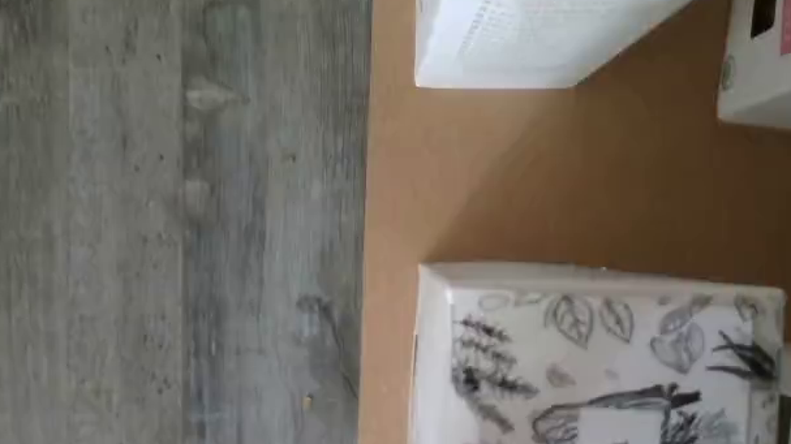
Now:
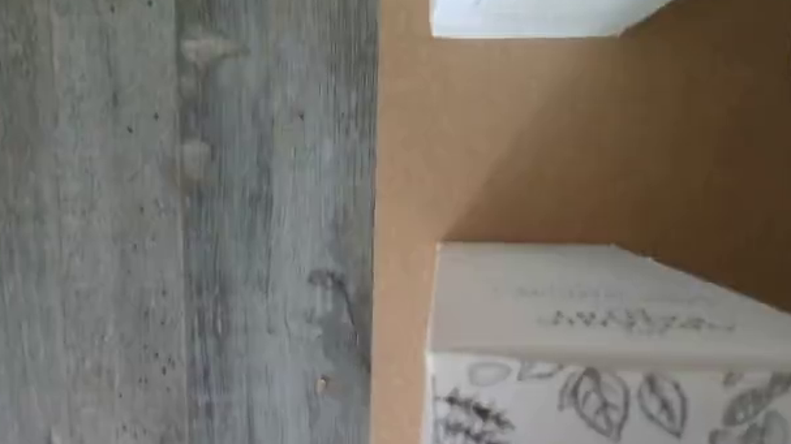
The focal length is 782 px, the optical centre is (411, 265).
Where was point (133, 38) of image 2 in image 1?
[143, 88]
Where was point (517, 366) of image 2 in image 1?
[514, 296]
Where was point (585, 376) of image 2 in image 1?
[562, 301]
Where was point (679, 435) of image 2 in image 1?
[628, 342]
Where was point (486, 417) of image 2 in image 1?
[491, 334]
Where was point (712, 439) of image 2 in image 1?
[651, 344]
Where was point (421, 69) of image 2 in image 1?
[406, 114]
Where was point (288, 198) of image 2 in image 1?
[280, 231]
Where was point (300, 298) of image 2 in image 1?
[289, 322]
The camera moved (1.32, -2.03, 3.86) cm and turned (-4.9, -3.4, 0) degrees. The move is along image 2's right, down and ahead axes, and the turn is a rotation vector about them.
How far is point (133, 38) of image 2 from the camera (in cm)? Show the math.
Same point in image 1: (143, 88)
Lens distortion: small
Corrected for the turn = (143, 88) rotated by (4.9, 3.4, 0) degrees = (188, 20)
Shift in x = 188 - 133 = 55 px
Pixels from centre = 188 - 411 = -223 px
Depth = (focal length · move right - pixels from centre · move ahead) / shift = (782 · 1.32 - (-223) · 3.86) / 55 = (1032.24 - (-860.78)) / 55 = 1893.02 / 55 = 34.4 cm
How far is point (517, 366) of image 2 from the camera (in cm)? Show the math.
Same point in image 1: (514, 296)
Lens distortion: small
Corrected for the turn = (514, 296) rotated by (4.9, 3.4, 0) degrees = (562, 229)
Shift in y = 229 - 366 = -137 px
Pixels from centre = 229 - 265 = -36 px
Depth = (focal length · move down - pixels from centre · move ahead) / shift = (782 · (-2.03) - (-36) · 3.86) / (-137) = (-1587.46 - (-138.96)) / (-137) = -1448.5 / (-137) = 10.6 cm
